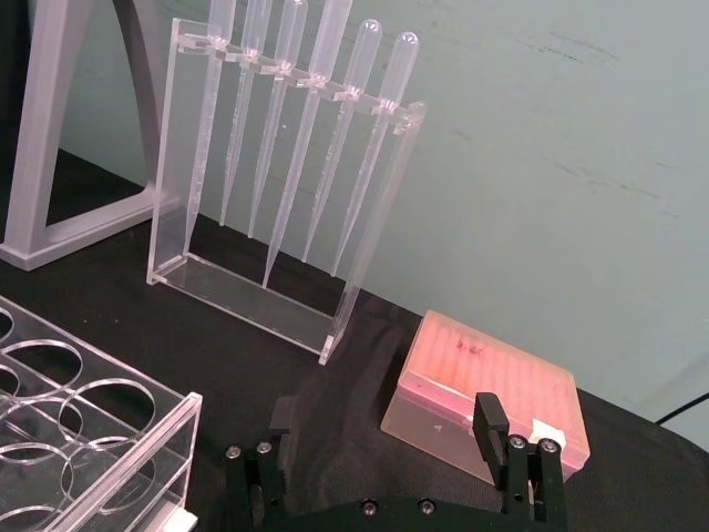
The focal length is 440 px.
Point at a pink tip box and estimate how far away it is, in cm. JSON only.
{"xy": [454, 360], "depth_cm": 28.6}
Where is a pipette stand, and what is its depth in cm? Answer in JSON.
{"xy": [239, 296], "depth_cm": 35.5}
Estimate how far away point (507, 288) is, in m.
0.694
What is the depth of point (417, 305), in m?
0.754
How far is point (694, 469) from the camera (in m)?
0.350
